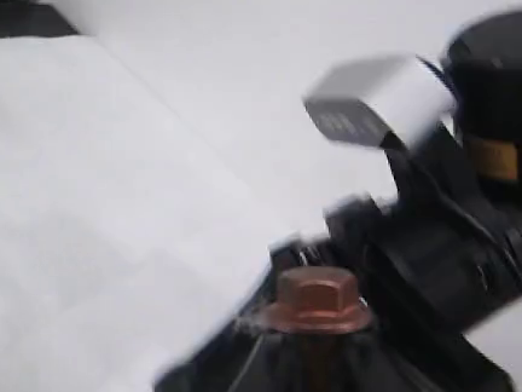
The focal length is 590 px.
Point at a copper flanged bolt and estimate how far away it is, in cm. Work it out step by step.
Pixel: (318, 298)
Edges: (277, 299), (362, 301)
Size in the image = √((362 - 277)² + (301 - 299)²) = 85 px
Real size ≈ 1.6 cm
Depth = focal length · real size / size in the image = 590 · 1.6 / 85 = 11.1 cm
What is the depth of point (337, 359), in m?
0.106
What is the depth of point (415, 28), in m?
0.584
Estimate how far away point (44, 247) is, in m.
0.532
